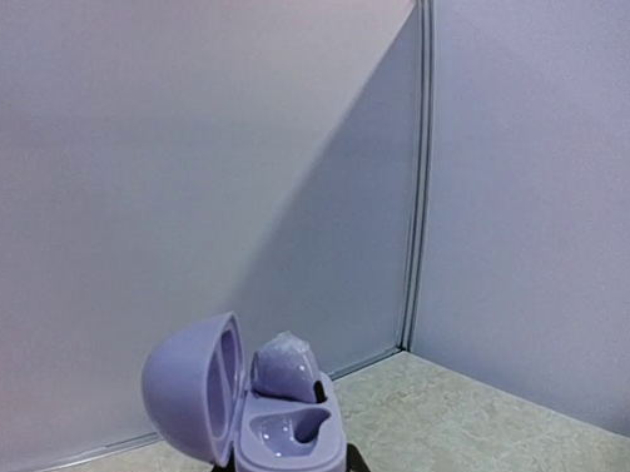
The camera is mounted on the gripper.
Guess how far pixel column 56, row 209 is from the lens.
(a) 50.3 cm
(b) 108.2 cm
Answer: a
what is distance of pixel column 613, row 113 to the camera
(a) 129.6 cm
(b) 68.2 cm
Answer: b
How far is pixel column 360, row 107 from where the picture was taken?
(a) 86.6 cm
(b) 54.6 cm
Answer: a
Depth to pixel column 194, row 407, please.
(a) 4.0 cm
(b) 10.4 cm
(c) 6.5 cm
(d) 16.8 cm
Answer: c
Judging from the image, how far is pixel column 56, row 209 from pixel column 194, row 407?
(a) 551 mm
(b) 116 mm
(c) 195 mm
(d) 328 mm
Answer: a
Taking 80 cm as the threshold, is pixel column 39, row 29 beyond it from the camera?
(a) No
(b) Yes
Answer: a
